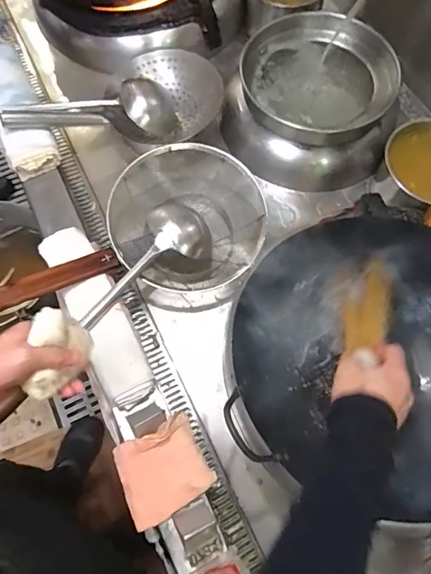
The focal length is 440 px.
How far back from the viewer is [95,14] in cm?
96.7

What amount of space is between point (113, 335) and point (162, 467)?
0.220m

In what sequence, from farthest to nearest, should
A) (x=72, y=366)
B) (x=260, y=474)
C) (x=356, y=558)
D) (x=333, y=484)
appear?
1. (x=260, y=474)
2. (x=72, y=366)
3. (x=333, y=484)
4. (x=356, y=558)

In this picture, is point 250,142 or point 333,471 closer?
point 333,471

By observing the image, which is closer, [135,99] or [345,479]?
[345,479]

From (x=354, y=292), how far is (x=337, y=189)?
0.326m

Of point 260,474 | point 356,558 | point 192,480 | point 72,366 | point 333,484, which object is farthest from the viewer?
point 260,474

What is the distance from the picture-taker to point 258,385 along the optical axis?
0.648 metres

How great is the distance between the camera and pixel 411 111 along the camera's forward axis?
3.316 ft

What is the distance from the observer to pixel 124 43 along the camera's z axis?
0.990m

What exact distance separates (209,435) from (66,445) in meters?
0.760

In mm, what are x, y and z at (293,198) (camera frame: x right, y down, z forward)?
(165, -188, 931)

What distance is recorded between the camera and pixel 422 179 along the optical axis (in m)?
0.841

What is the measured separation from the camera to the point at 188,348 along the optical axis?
82.7 cm

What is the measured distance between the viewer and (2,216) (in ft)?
3.323

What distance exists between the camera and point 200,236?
821 millimetres

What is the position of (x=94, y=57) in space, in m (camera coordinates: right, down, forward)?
(-0.298, -0.567, 1.071)

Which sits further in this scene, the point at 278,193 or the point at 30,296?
the point at 278,193

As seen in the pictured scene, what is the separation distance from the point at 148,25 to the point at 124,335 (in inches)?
27.71

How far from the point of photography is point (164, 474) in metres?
0.663

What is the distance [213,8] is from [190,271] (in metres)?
0.631

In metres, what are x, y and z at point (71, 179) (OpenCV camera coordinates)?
(-0.299, -0.224, 0.904)

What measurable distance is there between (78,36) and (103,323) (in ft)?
2.446
